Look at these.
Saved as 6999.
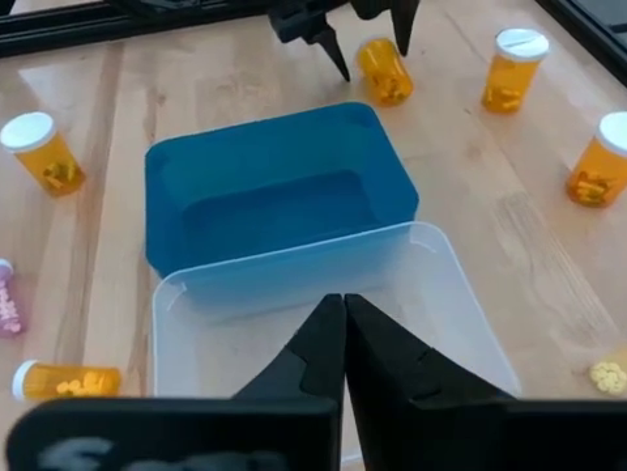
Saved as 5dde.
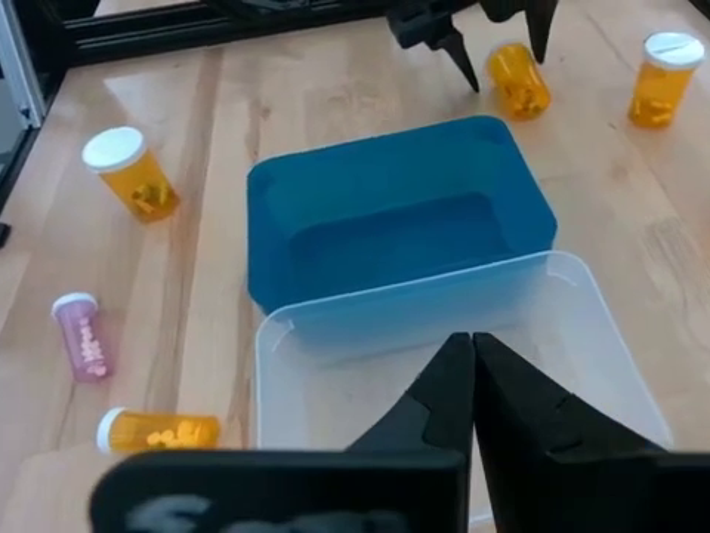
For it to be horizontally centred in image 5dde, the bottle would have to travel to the right.
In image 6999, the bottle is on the left.
